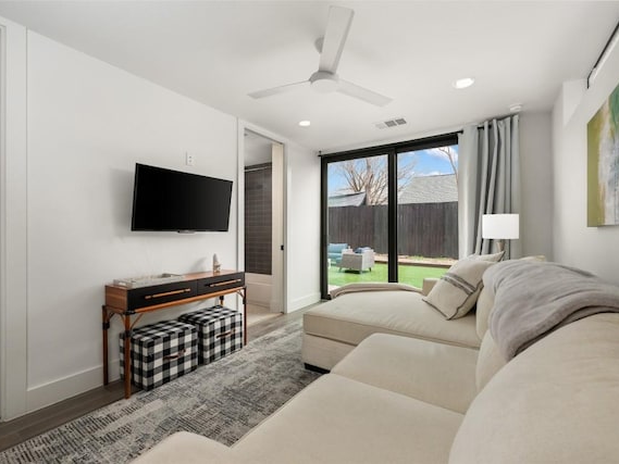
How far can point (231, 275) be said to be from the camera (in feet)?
9.48

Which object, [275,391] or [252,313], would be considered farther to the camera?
[252,313]

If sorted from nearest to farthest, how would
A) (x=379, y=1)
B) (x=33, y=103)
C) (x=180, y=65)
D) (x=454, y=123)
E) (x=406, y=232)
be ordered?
1. (x=379, y=1)
2. (x=33, y=103)
3. (x=180, y=65)
4. (x=454, y=123)
5. (x=406, y=232)

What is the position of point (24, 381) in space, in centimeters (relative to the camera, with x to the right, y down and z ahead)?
(-179, 95, 191)

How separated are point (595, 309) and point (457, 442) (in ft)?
1.54

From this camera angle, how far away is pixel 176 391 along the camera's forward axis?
2.10 meters

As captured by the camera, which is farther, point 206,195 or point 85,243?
point 206,195

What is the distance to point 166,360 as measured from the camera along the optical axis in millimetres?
2210

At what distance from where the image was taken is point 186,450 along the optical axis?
80cm

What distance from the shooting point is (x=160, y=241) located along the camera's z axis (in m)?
2.69

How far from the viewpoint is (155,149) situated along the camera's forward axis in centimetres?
265

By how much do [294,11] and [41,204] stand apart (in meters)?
2.05

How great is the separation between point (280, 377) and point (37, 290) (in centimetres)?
175

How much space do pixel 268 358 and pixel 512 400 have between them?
2398 mm

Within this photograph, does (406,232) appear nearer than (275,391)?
No

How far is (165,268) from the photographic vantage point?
2.73 metres

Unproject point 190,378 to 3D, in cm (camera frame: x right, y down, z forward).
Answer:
(-90, 113, 228)

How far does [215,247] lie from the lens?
10.4 ft

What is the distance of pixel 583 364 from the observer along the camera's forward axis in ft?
1.62

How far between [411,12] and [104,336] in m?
3.01

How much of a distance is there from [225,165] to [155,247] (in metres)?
1.16

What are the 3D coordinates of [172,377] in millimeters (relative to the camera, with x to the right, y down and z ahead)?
(-1025, 1096, 2239)

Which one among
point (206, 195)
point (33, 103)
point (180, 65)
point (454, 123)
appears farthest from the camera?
point (454, 123)
